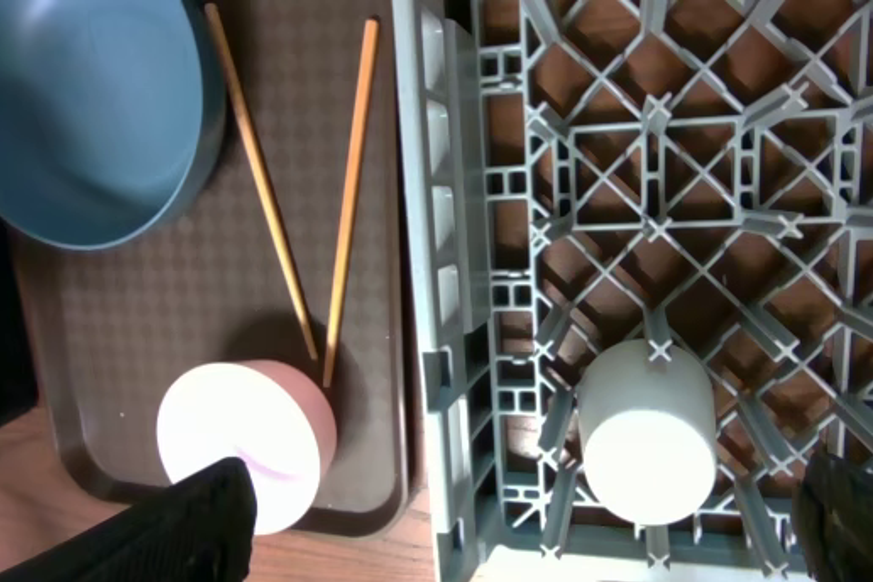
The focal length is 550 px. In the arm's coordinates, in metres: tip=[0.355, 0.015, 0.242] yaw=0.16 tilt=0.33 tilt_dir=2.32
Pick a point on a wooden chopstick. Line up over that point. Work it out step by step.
Wooden chopstick: at (369, 53)
Going straight down, the gripper lands at: (595, 297)
Offset right in the image ≈ -0.141 m
Offset up in the image ≈ 0.148 m
Image right, in the arm's axes = (cos(yaw), sin(yaw)) = (cos(0.16), sin(0.16)) = (0.987, 0.159)
Image up, in the arm's axes = (-sin(yaw), cos(yaw)) = (-0.159, 0.987)
Move = offset right × image right + offset up × image up = -0.141 × (0.987, 0.159) + 0.148 × (-0.159, 0.987) = (-0.163, 0.124) m
Goal = tip + move = (0.355, 0.015) + (-0.163, 0.124) = (0.192, 0.139) m
Length of the move = √((-0.163)² + 0.124²) = 0.205 m
Lined up already (within 0.02 m)? 0.205 ≥ 0.02, so no
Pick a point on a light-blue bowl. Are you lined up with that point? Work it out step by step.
Light-blue bowl: at (102, 78)
Going straight down, the gripper lands at: (595, 297)
Offset right in the image ≈ -0.343 m
Offset up in the image ≈ 0.142 m
Image right, in the arm's axes = (cos(yaw), sin(yaw)) = (cos(0.16), sin(0.16)) = (0.987, 0.159)
Image up, in the arm's axes = (-sin(yaw), cos(yaw)) = (-0.159, 0.987)
Move = offset right × image right + offset up × image up = -0.343 × (0.987, 0.159) + 0.142 × (-0.159, 0.987) = (-0.361, 0.086) m
Goal = tip + move = (0.355, 0.015) + (-0.361, 0.086) = (-0.006, 0.101) m
Length of the move = √((-0.361)² + 0.086²) = 0.371 m
Lined up (within 0.02 m)? 0.371 ≥ 0.02, so no
